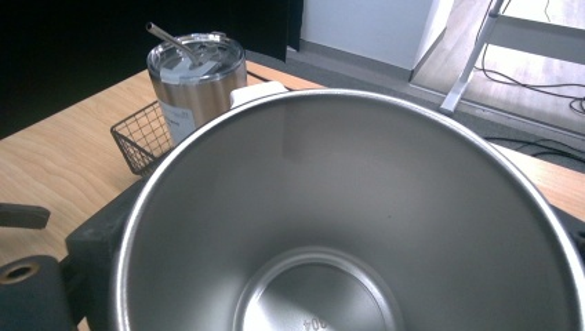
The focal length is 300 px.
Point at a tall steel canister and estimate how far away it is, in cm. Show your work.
Pixel: (193, 86)
Endpoints: (157, 97), (244, 66)
Apparent span = sqrt((244 - 157)^2 + (97 - 66)^2) = 92 px
True span: about 8.1 cm
Depth = focal length * true span / apparent span = 300 * 8.1 / 92 = 26.4 cm
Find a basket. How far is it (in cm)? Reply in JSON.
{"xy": [141, 134], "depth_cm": 45.1}
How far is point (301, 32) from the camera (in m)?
2.072
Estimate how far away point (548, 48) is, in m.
1.499
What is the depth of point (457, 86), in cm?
174.3
